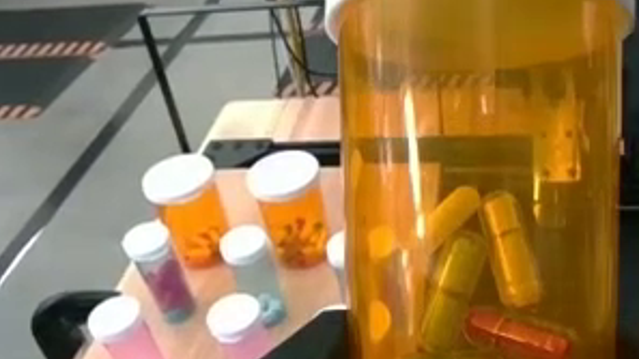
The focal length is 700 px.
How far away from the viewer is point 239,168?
631 millimetres

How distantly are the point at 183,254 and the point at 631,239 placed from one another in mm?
315

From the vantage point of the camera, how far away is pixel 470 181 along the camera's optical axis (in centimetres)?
9.0

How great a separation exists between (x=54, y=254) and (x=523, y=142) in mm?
2088

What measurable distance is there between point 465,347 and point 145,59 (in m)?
3.011

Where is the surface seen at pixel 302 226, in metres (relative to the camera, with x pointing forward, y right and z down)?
(0.446, -0.009, 0.030)

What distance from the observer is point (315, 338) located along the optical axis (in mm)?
94

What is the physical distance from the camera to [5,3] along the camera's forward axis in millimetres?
3743

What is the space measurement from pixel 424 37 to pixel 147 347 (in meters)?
0.328

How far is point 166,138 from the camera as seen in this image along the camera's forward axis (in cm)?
243.5

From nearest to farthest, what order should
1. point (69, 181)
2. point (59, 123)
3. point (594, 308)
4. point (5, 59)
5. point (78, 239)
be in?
point (594, 308), point (78, 239), point (69, 181), point (59, 123), point (5, 59)

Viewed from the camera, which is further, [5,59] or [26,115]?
[5,59]

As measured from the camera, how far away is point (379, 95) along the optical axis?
96 mm

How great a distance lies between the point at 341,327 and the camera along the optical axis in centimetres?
9.8

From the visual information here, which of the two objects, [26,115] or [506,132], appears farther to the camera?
[26,115]

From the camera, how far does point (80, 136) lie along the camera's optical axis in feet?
8.359

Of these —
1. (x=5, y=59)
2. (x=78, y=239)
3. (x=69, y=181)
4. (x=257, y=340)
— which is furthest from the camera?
(x=5, y=59)

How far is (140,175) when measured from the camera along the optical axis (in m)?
2.276

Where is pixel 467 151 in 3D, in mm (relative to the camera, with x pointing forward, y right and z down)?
(91, 20, -4)

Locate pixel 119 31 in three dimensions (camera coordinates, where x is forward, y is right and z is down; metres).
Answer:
(3.220, -0.855, -0.641)

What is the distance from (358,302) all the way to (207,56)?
287.6 centimetres

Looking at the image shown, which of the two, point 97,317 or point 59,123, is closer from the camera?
point 97,317

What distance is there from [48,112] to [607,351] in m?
2.833
